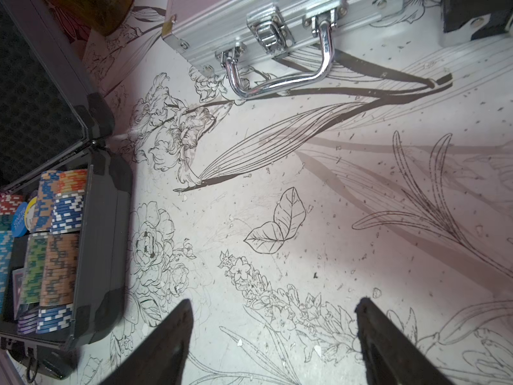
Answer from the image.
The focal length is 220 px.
**Test item: indicate whether the large black case @ (43, 119) is located left or right of the gripper. Answer in a sentence.**
Relative to my fingers, the large black case @ (43, 119) is on my left.

**Still short of the latch @ (267, 26) after the jaws advance 30 cm straight ahead? (yes/no)**
No

**Horizontal and vertical move so the jaws point at the latch @ (267, 26)? No need to be exact. Answer in a sentence.**
To line the gripper up with the latch @ (267, 26), it should move 1 cm left and 12 cm up.

**Measure how far the large black case @ (43, 119) sits above or below the gripper's centerline in the wrist view. No need to be exact. Answer in a sentence.**
In the tool frame, the up-or-down offset from the tool line to the large black case @ (43, 119) is 4 cm up.

**How far does the hand need to go straight ahead to be even with the large black case @ (43, 119)? No need to be exact. Answer in a sentence.**
Projected onto the approach axis, the distance from the fingertips to the large black case @ (43, 119) comes to 23 cm.

